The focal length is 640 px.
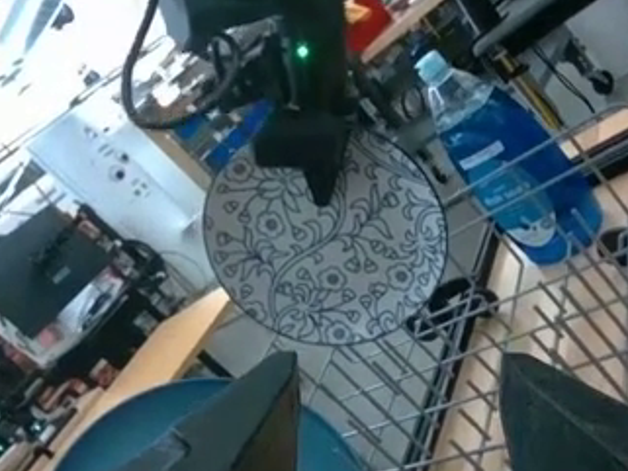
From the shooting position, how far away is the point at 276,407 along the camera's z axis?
0.082m

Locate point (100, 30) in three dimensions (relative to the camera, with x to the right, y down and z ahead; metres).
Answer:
(-1.568, -1.510, 4.829)

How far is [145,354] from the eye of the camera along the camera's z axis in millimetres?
2525

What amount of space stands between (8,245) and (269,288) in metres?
2.688

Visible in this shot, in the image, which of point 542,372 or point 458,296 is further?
point 458,296

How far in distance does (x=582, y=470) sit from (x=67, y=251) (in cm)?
320.4

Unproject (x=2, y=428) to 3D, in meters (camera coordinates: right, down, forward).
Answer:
(-1.368, 0.856, 2.804)

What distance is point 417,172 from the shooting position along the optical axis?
507 mm

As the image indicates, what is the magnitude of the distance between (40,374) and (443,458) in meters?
2.740

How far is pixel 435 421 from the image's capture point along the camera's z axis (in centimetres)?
63.3

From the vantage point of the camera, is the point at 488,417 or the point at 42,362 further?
the point at 42,362

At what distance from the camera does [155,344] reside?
8.404ft

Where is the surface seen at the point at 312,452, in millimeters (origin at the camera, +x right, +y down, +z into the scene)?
(-1, 189, 541)

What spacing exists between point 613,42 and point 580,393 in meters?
3.451

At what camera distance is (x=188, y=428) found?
0.075m

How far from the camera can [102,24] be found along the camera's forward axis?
484.2cm

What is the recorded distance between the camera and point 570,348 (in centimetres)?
59.1

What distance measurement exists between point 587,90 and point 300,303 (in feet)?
9.739

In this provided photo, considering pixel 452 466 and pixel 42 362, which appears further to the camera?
pixel 42 362

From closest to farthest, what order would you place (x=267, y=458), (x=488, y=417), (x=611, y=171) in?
(x=267, y=458), (x=488, y=417), (x=611, y=171)

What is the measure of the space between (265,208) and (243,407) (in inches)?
19.08

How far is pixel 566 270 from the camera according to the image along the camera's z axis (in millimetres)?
693

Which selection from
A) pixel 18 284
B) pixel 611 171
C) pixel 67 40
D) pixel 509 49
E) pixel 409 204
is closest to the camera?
pixel 409 204
